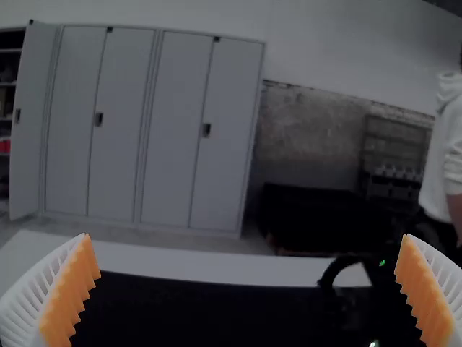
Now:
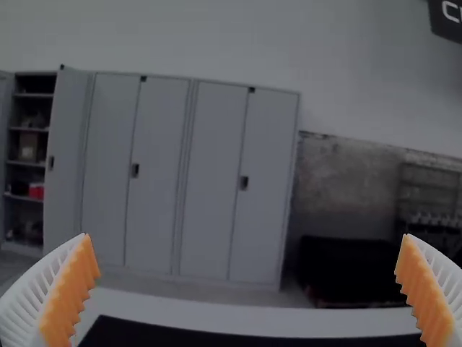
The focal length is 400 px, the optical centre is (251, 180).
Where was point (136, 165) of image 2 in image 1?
[100, 114]
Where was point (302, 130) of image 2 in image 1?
[266, 79]
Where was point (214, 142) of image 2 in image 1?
[178, 90]
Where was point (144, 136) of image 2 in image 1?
[109, 85]
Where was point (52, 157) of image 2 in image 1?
[18, 110]
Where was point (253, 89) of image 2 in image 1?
[218, 38]
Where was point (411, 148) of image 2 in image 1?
[376, 101]
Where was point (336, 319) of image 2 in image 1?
[298, 269]
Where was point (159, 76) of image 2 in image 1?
[125, 26]
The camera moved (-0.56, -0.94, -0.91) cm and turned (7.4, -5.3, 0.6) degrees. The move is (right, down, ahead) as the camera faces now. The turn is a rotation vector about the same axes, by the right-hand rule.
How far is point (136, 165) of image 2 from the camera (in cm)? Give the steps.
In image 1: (100, 114)
Lens distortion: too large to triangulate
Depth ≈ 333.2 cm
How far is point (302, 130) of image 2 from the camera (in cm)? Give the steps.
In image 1: (266, 79)
Lens distortion: small
Without the rotation = (266, 79) rotated by (-7.4, 5.3, -0.6) degrees = (302, 132)
Shift in y = 132 - 130 = 2 px, too small to triangulate
Depth ≈ 387.1 cm
